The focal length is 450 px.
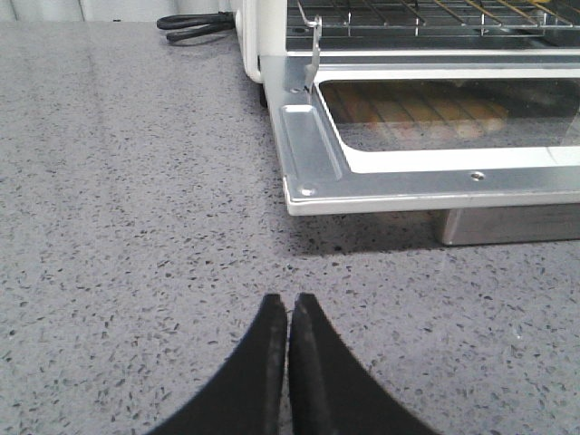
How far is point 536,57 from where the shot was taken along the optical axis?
330 millimetres

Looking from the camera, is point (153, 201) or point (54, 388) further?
point (153, 201)

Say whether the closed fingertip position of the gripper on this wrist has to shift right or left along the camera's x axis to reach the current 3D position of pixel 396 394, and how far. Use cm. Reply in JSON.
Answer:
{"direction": "right", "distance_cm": 3.5}

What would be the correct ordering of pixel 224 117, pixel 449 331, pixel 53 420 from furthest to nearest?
pixel 224 117, pixel 449 331, pixel 53 420

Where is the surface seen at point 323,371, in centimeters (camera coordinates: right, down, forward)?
(0.6, 3.0, 7.7)

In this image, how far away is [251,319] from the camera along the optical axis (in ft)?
0.56

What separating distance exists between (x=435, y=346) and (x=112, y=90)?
315 millimetres

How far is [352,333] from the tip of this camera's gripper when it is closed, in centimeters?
5.7

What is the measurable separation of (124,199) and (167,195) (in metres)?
0.02

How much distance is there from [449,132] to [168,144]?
0.18 meters

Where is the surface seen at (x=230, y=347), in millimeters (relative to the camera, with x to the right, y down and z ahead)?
(-21, 53, 161)

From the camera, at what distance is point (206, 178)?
254mm

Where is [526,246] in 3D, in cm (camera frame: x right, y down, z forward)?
(10.7, 2.1, 20.6)

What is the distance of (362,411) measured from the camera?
0.215ft

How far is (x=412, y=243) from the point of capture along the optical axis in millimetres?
207

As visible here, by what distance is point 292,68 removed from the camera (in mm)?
283

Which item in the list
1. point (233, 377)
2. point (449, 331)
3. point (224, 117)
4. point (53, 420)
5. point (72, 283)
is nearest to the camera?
point (233, 377)

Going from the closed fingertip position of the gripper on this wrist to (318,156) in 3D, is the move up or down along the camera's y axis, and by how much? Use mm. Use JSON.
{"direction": "up", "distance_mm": 53}

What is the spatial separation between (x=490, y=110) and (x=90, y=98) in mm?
300

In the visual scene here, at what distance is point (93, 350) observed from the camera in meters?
0.16

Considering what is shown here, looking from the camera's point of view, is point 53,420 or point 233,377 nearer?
point 233,377

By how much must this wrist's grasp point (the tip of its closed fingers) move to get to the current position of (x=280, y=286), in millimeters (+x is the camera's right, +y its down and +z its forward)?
(-4, 3, 68)

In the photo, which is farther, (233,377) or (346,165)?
(346,165)

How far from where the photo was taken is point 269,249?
204mm

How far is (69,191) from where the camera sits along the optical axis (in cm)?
24.2

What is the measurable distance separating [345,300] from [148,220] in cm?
10.6

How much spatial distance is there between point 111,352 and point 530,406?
141mm
